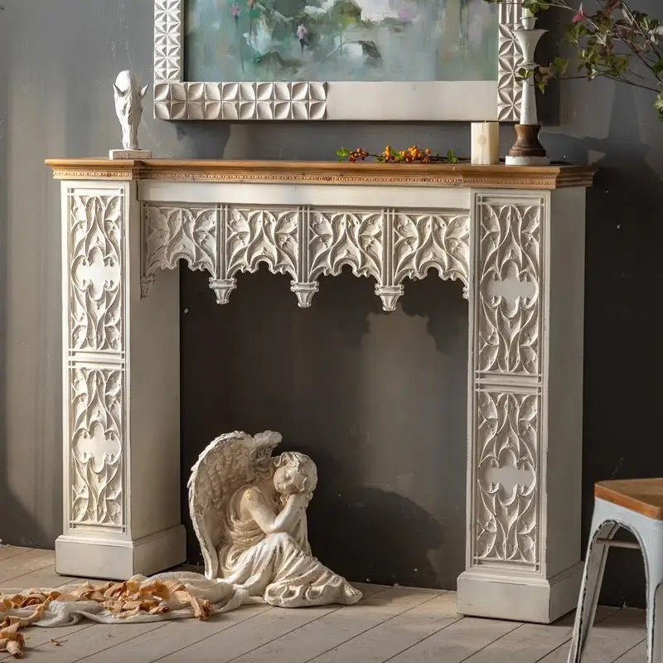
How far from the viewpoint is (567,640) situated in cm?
679

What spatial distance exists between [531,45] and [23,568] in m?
2.58

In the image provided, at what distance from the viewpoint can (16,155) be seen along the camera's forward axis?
8.38m

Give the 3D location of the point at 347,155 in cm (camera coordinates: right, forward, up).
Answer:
(5, 735, 55)

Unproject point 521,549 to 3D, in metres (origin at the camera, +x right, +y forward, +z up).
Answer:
(0.57, 7.07, -0.66)

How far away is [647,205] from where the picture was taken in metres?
7.17

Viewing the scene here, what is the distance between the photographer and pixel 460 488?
25.2 ft

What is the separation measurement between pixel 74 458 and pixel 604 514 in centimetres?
276

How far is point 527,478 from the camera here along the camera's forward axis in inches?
277

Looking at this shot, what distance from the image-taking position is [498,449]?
707cm

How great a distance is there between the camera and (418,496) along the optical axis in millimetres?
7761

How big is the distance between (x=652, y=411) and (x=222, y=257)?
1.45 metres

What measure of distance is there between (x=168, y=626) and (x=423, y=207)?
147 cm

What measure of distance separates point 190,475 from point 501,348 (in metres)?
1.64

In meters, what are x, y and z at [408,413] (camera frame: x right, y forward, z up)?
(0.25, 7.73, -0.27)

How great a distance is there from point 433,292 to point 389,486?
2.28 feet

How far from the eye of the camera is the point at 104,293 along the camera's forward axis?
7.72 meters

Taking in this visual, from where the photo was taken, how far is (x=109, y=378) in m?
7.76
